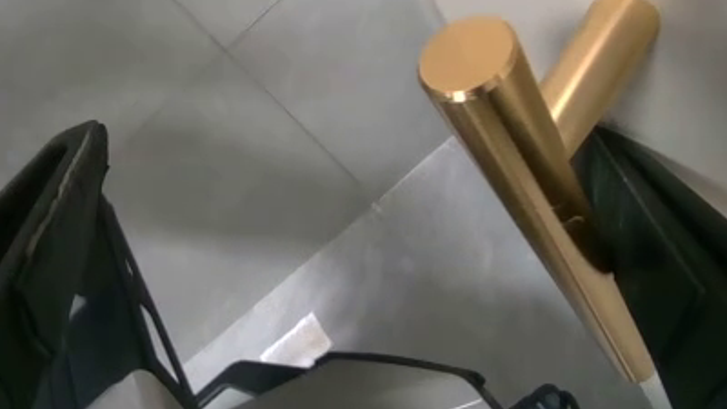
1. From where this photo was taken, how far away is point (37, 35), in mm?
about 518 millimetres
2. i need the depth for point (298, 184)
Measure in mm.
about 801 millimetres
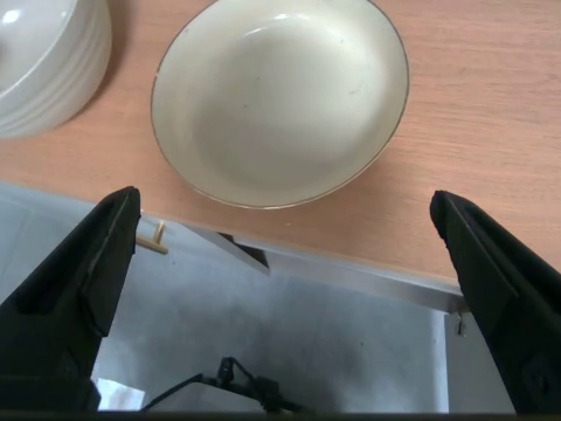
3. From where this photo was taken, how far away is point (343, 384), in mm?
about 901 millimetres
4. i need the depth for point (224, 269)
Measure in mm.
about 1012 millimetres
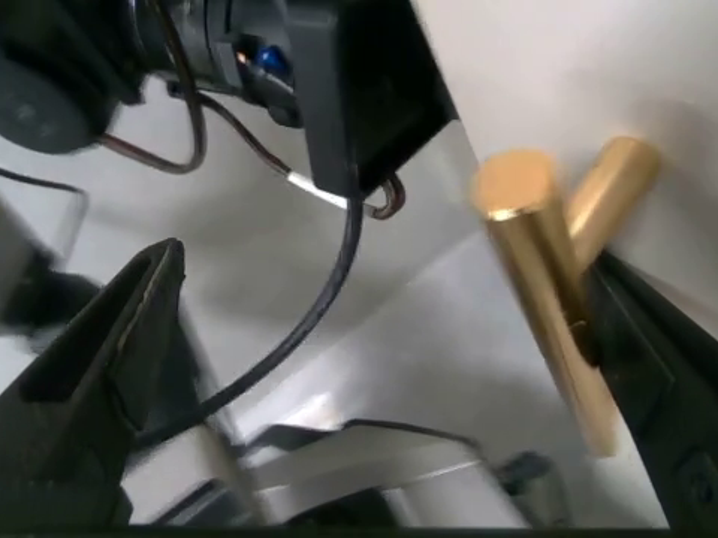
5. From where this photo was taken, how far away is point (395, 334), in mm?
about 901 millimetres
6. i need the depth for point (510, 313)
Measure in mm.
about 803 millimetres
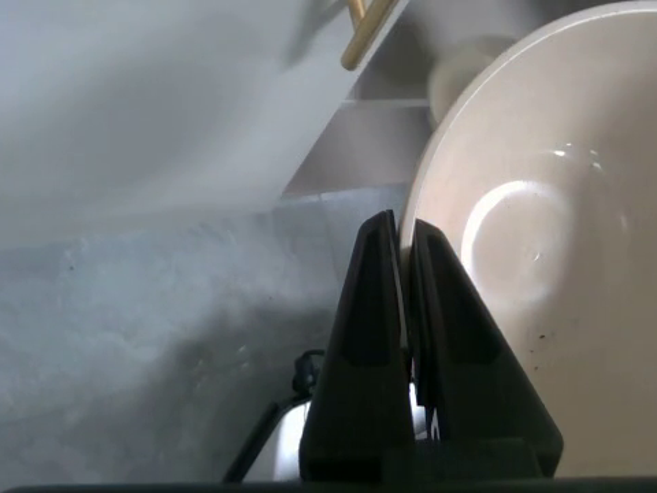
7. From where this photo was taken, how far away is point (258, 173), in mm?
about 515 millimetres
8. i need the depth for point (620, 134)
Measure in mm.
about 146 millimetres
